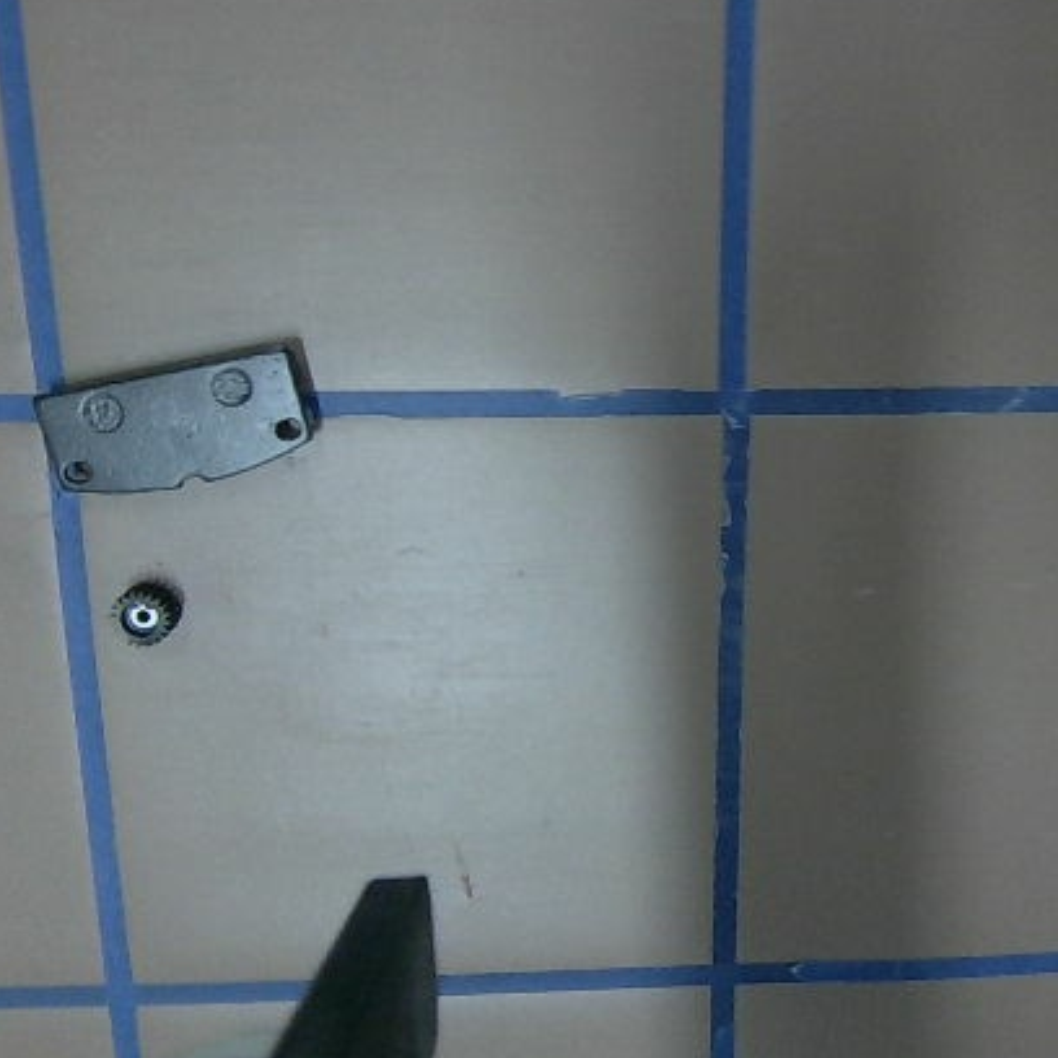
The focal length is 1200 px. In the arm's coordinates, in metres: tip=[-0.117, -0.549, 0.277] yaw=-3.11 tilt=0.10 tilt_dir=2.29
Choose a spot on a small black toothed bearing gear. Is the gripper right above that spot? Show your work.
Small black toothed bearing gear: pixel (149, 613)
Spot straight below the gripper: (688, 472)
Error right in the image ≈ -0.197 m
Error up in the image ≈ -0.045 m
Image right, in the arm's axes = (cos(yaw), sin(yaw)) = (cos(-3.11), sin(-3.11)) = (-1.000, -0.032)
Image up, in the arm's axes = (-sin(yaw), cos(yaw)) = (0.032, -1.000)
Move = error right × image right + error up × image up = -0.197 × (-1.000, -0.032) + (-0.045) × (0.032, -1.000) = (0.196, 0.051) m
Target = tip + move = (-0.117, -0.549) + (0.196, 0.051) = (0.079, -0.498) m
Length of the move = √(0.196² + 0.051²) = 0.203 m
Lined up (within 0.02 m)? 0.203 ≥ 0.02, so no
